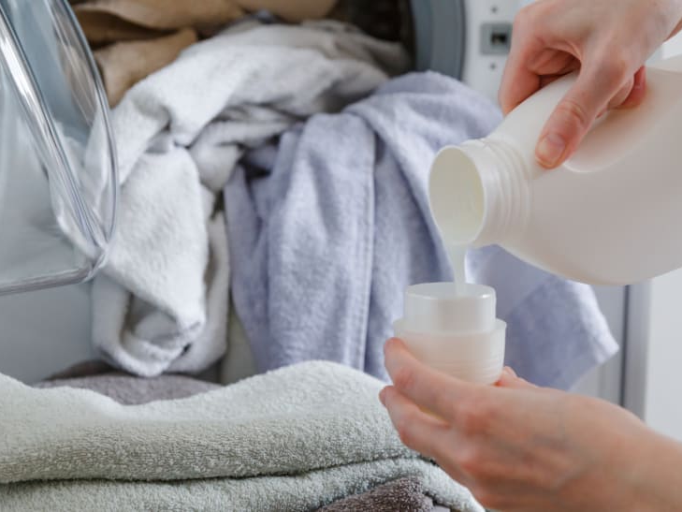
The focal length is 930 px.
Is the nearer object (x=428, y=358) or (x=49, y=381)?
(x=428, y=358)

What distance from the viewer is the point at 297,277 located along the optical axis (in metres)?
0.96

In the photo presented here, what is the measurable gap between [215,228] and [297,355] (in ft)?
0.60

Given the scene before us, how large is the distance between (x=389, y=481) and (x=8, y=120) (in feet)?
1.12

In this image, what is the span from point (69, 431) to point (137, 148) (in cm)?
46

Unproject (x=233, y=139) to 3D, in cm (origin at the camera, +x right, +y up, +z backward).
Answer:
(-12, 13, -108)

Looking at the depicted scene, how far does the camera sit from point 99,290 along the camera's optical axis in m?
0.94

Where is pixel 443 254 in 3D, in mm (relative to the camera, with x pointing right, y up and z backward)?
(112, 2, -1011)

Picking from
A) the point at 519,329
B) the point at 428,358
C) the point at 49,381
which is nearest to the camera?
the point at 428,358

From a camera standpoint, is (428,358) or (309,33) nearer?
(428,358)

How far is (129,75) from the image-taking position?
3.59 ft

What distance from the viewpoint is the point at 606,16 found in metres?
0.63

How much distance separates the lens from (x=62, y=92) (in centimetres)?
79

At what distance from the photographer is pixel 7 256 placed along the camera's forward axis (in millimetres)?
656

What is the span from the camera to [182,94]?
3.32 ft

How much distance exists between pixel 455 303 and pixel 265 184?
1.90 feet

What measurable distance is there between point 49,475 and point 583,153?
0.39 meters

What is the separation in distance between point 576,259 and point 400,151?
431 mm

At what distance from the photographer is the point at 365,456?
61cm

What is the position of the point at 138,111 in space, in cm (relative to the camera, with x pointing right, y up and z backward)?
(-21, 15, -99)

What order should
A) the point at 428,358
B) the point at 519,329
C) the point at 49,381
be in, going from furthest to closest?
the point at 519,329, the point at 49,381, the point at 428,358

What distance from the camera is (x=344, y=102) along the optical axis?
122 cm

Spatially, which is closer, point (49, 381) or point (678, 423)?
point (49, 381)
